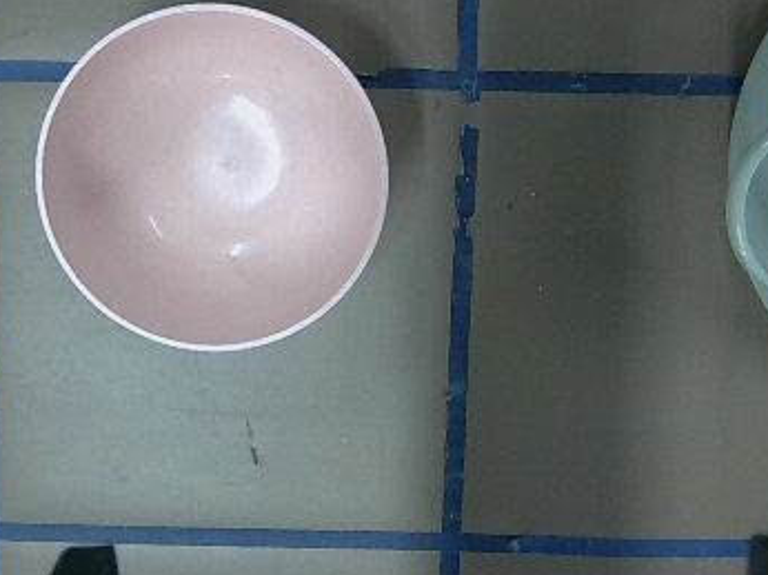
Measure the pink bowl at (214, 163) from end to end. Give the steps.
True size ≈ 14.8 cm
Edges: (36, 177), (387, 177)
Size in pixels = 387 − 36 = 351 px
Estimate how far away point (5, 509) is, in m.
0.53
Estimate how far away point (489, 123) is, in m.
0.50
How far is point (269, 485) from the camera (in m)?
0.53
